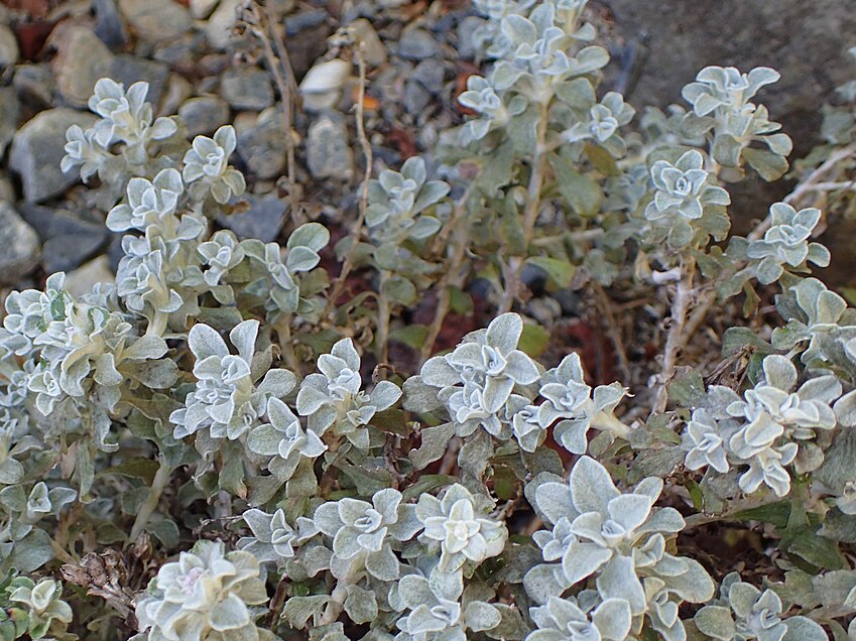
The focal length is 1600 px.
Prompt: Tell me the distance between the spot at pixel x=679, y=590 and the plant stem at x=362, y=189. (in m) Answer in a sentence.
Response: The plant stem at x=362, y=189 lies at a distance from the spot at pixel x=679, y=590 of about 0.145 metres.

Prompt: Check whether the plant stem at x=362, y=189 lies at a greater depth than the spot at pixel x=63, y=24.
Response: no

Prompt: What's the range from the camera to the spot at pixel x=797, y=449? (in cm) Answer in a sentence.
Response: In camera coordinates, the spot at pixel x=797, y=449 has a depth of 32.0 centimetres.

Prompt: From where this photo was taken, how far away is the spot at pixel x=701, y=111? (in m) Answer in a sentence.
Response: The z-distance from the camera to the spot at pixel x=701, y=111 is 0.379 metres.

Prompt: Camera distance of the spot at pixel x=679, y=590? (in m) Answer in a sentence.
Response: From the lens, the spot at pixel x=679, y=590 is about 0.320 metres away.

